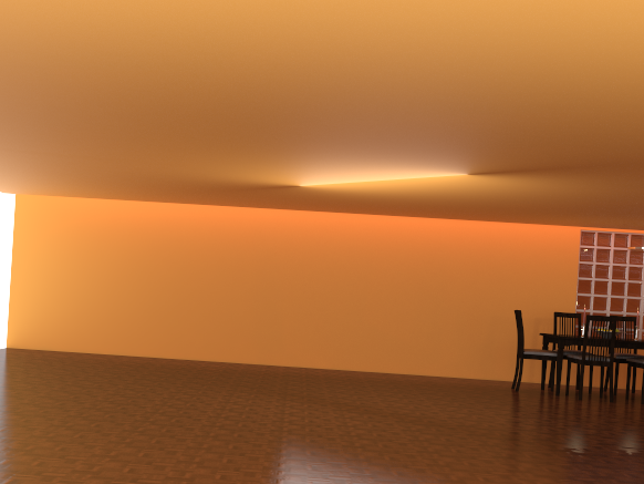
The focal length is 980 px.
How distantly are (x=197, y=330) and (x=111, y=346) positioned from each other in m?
0.99

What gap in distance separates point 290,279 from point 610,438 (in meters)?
4.89

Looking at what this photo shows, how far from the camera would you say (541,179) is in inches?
269

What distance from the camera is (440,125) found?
490 centimetres

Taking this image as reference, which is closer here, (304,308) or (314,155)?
(314,155)

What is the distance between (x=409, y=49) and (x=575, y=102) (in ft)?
3.51

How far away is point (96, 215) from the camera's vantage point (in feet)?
35.9

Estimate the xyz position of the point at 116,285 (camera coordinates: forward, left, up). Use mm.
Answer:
(10919, 2313, -485)

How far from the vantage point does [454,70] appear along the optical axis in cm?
371

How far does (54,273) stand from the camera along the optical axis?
35.8ft

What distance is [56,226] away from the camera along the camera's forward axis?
430 inches

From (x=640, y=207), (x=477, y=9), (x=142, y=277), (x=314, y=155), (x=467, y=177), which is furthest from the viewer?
(x=142, y=277)

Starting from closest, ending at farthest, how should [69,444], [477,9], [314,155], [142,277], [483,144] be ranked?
[477,9]
[69,444]
[483,144]
[314,155]
[142,277]

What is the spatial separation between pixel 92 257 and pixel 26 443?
6217mm

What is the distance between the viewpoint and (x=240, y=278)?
1095 centimetres

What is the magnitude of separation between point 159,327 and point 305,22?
8.13m

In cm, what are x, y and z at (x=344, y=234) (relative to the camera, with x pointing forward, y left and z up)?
(1100, -25, 8)

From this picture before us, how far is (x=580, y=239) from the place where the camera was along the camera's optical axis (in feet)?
36.4

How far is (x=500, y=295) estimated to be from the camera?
1101 centimetres

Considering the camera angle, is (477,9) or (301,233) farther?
(301,233)

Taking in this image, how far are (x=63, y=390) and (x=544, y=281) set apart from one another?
585 centimetres

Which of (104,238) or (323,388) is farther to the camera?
(104,238)

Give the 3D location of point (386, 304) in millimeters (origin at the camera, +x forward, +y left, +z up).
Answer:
(10978, -715, -692)
